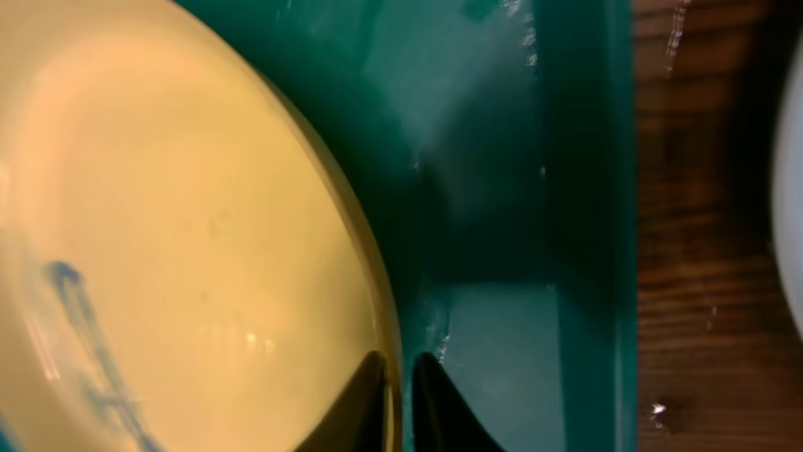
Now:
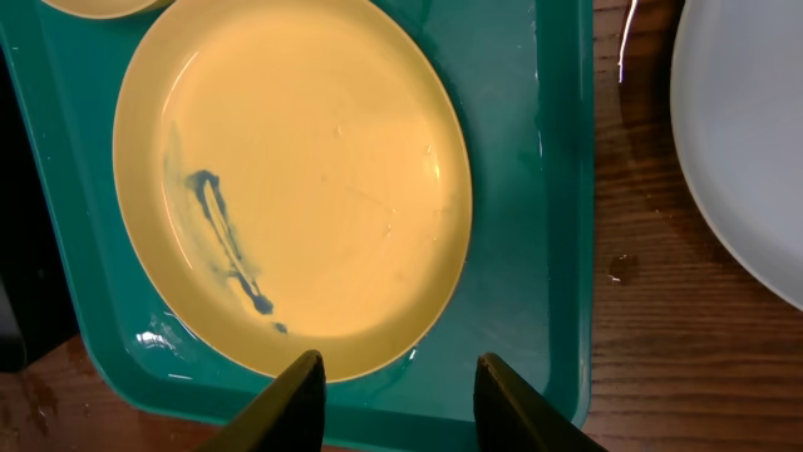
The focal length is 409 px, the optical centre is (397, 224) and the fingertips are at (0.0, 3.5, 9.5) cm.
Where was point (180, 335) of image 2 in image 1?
out of view
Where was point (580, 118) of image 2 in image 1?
[616, 236]
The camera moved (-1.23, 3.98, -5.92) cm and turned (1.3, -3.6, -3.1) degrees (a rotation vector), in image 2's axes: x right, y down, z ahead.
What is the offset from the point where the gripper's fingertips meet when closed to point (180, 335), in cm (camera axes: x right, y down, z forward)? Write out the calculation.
In image 1: out of view, so can't triangulate
Depth: about 25.2 cm
Right of the camera: about -13.6 cm
Down from the camera: about 6.9 cm
From the fingertips = (right, down, depth) - fingertips = (-13.6, 6.9, 25.2) - (0.0, 3.5, 9.5) = (-13.6, 3.4, 15.7) cm
If I closed now, would that point be between the fingertips? no
